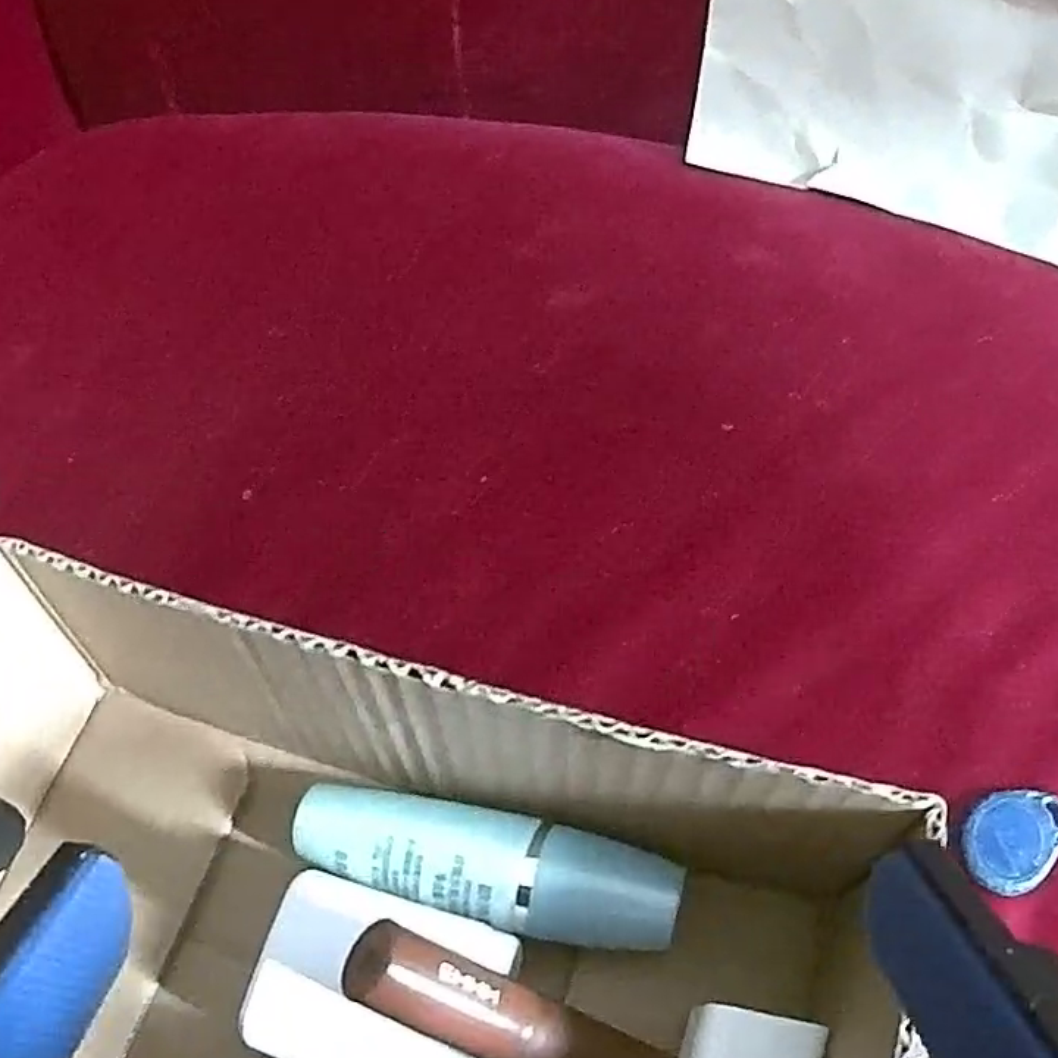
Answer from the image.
To centre the white power bank in the shot, which way should the camera pan, right or left?
a: right
b: left
Answer:
b
If the camera pans right, does the blue key fob leave the frame later or earlier than whatever is at the centre right now?
a: earlier
b: later
Answer:
b
If the blue key fob stays put and the white power bank is nudged so they separate, which way is the white power bank nudged, left or right, as the camera sees it?
a: left
b: right
Answer:
a
